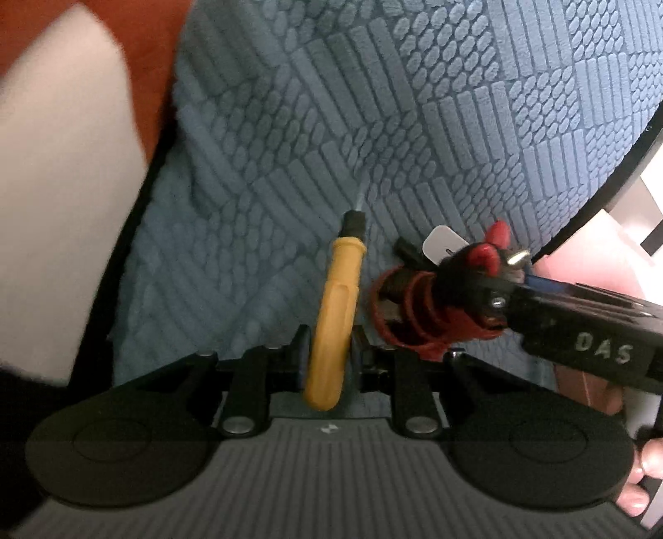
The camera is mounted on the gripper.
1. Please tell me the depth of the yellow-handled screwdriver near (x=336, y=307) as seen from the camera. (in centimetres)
The camera is 13.6 cm from the yellow-handled screwdriver near (x=336, y=307).
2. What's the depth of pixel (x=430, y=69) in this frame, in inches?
The depth is 5.5 in.
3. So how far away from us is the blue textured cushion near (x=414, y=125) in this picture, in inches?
6.5 in, roughly.
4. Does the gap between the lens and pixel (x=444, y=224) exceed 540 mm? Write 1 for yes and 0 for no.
0
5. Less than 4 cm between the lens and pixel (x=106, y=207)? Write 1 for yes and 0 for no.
0
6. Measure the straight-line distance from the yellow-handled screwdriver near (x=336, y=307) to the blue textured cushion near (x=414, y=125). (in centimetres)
Just about 11.4 cm.
